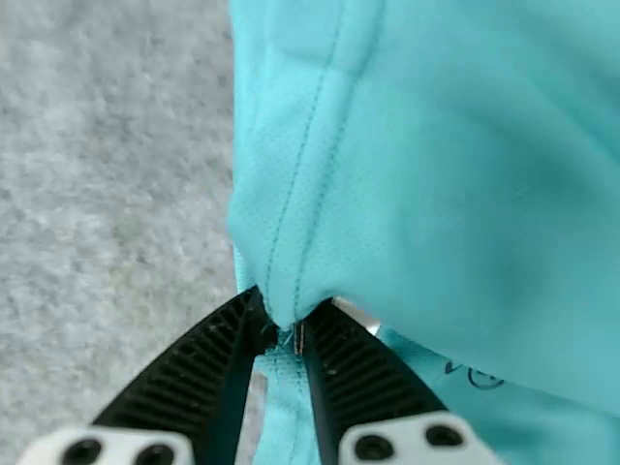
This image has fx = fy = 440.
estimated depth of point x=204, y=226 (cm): 10.9
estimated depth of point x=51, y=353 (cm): 12.2
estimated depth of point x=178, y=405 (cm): 8.5
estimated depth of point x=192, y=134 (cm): 10.0
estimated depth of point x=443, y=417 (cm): 7.9
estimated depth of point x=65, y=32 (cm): 9.2
